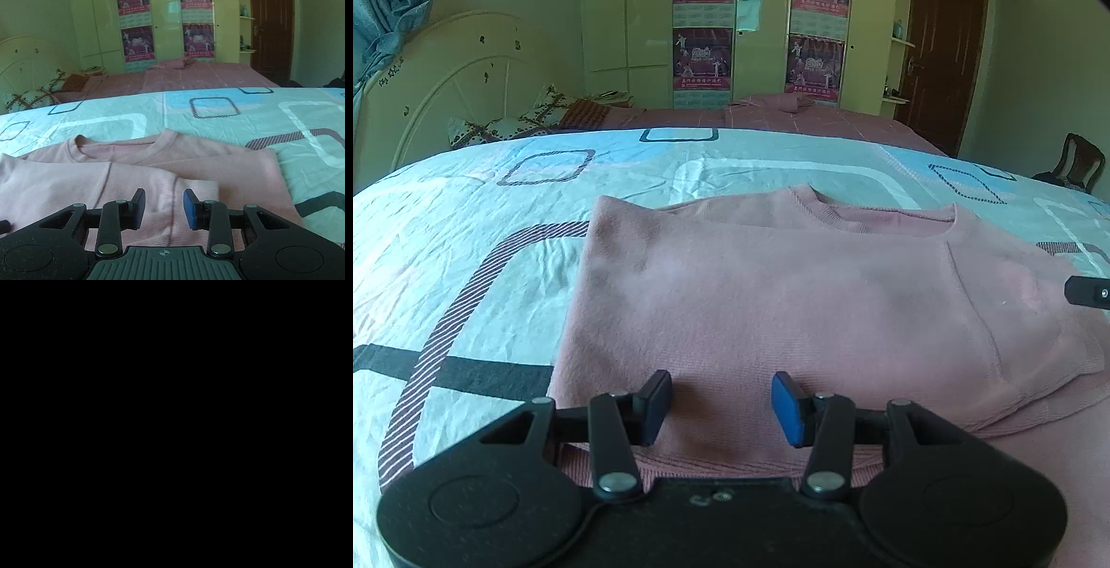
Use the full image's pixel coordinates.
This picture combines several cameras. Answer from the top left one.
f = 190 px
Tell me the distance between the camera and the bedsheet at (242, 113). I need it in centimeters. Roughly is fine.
40 cm

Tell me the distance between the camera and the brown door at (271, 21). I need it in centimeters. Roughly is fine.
236 cm

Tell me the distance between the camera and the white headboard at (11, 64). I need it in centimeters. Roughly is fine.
95 cm

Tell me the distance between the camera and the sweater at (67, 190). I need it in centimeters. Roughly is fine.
23 cm

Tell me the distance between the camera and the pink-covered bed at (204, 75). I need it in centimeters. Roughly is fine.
144 cm

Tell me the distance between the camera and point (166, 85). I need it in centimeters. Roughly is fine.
127 cm

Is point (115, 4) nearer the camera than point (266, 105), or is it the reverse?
point (266, 105)

